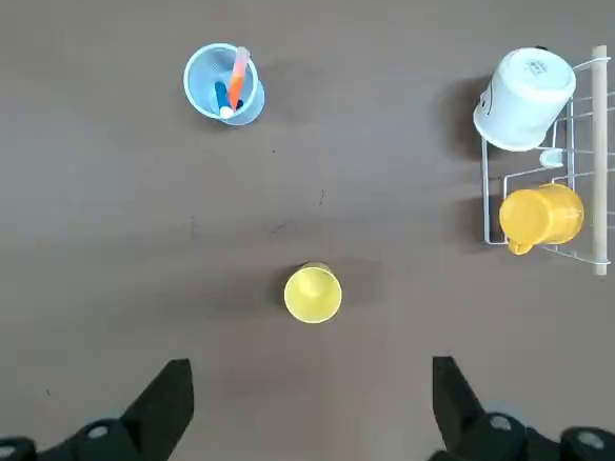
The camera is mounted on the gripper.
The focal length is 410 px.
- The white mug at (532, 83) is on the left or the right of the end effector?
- Right.
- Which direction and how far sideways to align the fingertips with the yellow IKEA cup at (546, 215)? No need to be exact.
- Right: 24 cm.
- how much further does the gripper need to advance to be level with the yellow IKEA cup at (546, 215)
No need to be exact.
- 31 cm.
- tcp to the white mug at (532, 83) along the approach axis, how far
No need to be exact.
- 31 cm.
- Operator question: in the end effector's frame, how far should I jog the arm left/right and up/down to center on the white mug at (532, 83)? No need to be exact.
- Right: 22 cm, up: 17 cm.
